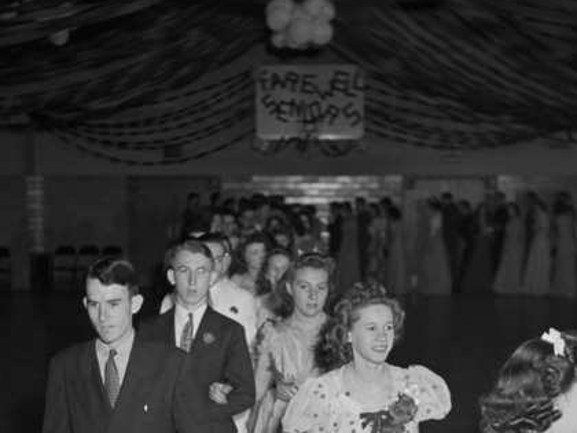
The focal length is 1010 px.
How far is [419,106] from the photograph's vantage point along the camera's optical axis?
1555 cm

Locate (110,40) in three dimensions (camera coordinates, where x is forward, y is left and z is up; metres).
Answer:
(8.94, 1.57, 1.55)

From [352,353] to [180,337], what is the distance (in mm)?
974

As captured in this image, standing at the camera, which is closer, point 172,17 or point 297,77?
point 172,17

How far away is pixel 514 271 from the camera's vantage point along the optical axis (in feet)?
51.1

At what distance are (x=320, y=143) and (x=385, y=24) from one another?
6128 millimetres

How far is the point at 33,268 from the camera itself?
16385 millimetres

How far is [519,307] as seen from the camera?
44.9 feet

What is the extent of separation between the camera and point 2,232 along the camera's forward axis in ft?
54.3

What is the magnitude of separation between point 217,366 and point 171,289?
88 centimetres

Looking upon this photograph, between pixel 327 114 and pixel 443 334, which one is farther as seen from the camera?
pixel 327 114

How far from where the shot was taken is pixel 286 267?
512 centimetres

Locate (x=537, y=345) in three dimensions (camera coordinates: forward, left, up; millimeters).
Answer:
(2278, -563, -292)

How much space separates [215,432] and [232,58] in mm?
7892

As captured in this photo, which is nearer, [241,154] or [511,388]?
[511,388]

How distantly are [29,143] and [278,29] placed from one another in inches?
336

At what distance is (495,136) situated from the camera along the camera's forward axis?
1523cm

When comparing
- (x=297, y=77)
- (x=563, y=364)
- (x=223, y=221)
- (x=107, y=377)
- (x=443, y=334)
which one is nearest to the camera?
(x=563, y=364)

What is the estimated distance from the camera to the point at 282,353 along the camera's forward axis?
422 centimetres

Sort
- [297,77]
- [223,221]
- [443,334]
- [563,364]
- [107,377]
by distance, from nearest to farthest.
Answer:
[563,364]
[107,377]
[223,221]
[443,334]
[297,77]

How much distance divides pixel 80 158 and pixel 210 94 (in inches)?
96.6

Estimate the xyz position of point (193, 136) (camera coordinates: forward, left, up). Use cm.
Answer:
(1593, 151, 126)

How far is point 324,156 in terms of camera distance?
16.4 metres
